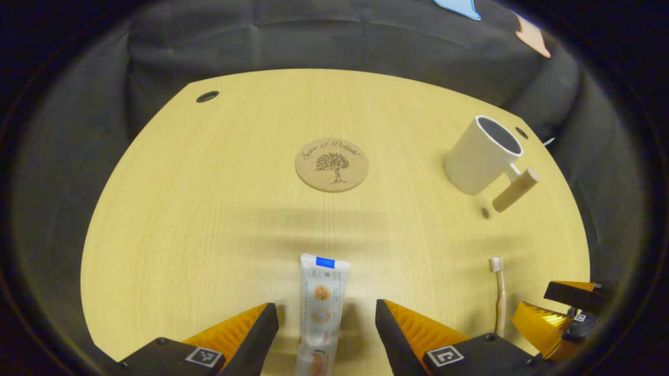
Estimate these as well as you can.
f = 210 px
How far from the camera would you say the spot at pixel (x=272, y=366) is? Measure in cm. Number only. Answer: 11.6
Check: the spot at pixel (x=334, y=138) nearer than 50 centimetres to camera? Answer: yes
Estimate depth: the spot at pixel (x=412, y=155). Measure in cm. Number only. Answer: 30.3
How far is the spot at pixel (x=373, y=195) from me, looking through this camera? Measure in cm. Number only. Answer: 24.9
